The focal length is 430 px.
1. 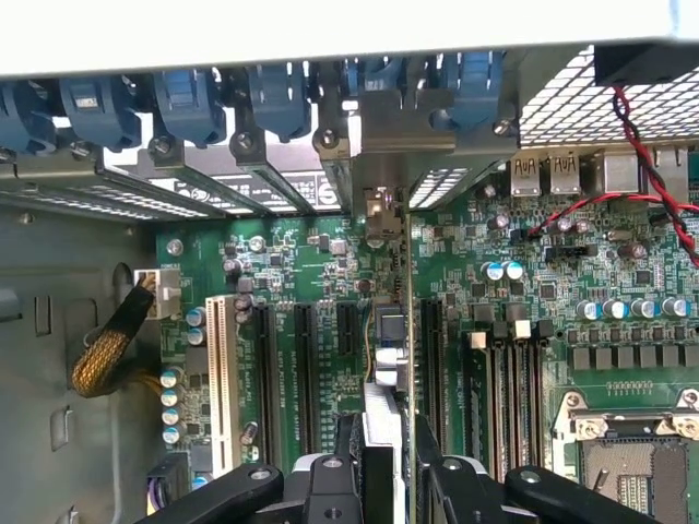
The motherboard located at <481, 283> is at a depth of 21 centimeters.
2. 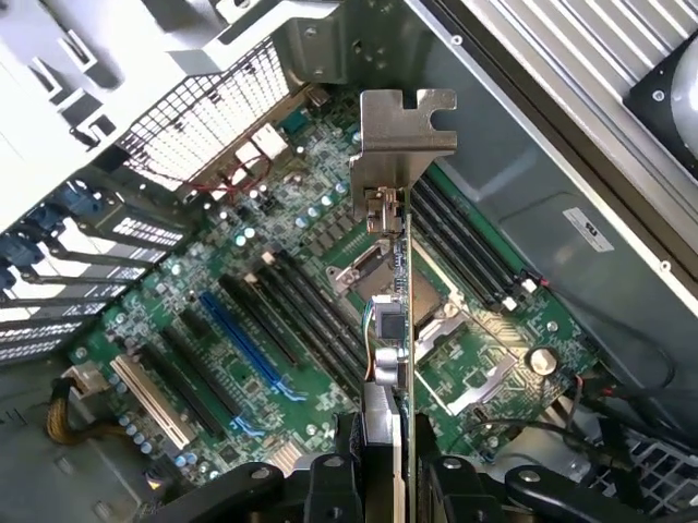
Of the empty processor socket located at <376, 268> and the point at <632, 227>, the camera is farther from the empty processor socket located at <376, 268>.
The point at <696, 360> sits 22 centimeters from the camera.
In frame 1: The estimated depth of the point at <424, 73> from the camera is 10 centimeters.
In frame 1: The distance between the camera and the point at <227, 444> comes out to 20 centimeters.
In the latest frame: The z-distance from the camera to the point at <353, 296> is 34 centimeters.
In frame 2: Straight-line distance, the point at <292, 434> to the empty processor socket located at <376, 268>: 15 centimeters.
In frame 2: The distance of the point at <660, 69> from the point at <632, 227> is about 27 centimeters.
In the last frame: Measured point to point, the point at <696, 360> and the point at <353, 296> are 21 centimeters apart.
